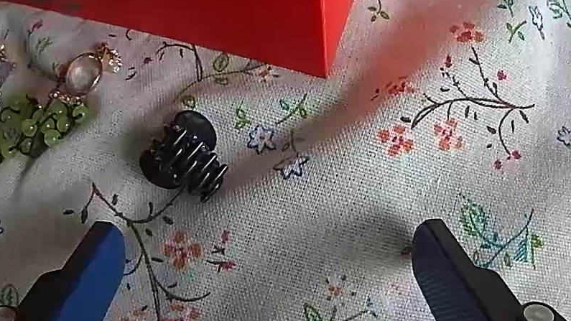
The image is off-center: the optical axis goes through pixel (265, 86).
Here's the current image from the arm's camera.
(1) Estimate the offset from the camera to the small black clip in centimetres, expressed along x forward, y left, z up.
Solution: (12.1, 2.4, -1.4)
